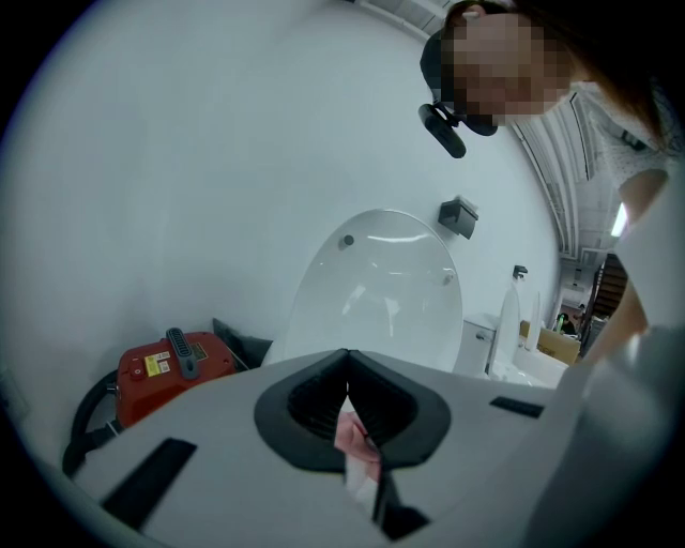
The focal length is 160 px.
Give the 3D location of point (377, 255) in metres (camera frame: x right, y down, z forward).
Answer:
(0.053, -0.029, 0.259)

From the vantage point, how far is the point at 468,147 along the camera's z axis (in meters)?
0.683

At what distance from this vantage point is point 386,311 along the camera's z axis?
0.884 feet

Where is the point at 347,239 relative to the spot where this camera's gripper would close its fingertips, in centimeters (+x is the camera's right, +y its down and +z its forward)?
(-0.4, -10.3, 12.4)

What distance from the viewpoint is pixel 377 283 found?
261 millimetres

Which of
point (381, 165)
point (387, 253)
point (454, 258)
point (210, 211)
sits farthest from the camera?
point (454, 258)

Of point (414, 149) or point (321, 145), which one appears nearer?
point (321, 145)

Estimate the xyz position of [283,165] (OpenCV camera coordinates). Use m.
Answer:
(-0.209, -0.367, 0.471)

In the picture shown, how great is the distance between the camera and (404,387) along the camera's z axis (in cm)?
6.2

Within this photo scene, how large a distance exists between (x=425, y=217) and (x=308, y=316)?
2.239ft

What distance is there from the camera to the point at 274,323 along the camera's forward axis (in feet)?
1.770

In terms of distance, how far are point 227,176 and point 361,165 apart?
47.9 cm

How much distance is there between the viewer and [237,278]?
48.4 cm

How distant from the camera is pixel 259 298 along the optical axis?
0.514 m

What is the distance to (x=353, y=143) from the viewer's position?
523 mm

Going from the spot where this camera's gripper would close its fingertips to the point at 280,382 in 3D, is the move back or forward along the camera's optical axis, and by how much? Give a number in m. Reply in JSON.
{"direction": "back", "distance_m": 0.045}

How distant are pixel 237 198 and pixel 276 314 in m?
0.418

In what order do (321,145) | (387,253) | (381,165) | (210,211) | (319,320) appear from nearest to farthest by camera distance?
(319,320), (387,253), (210,211), (321,145), (381,165)

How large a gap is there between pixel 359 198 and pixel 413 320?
0.465 m

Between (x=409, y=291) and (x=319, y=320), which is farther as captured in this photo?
(x=409, y=291)

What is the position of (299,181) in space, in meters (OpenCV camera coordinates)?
(-0.155, -0.312, 0.497)

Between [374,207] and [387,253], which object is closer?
[387,253]

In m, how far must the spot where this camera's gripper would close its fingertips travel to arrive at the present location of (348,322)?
0.126

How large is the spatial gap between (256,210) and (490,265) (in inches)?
51.82

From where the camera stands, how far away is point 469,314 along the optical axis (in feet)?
2.769

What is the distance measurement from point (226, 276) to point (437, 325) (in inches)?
24.60

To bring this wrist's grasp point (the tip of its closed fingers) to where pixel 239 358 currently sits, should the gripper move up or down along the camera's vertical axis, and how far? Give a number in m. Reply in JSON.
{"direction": "down", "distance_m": 0.196}
